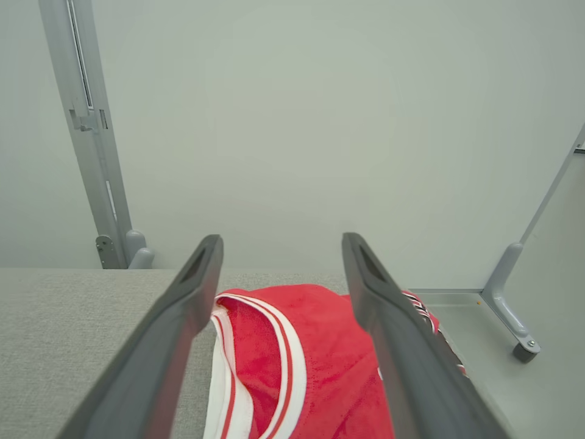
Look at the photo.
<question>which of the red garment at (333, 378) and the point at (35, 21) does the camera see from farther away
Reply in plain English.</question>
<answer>It's the point at (35, 21).</answer>
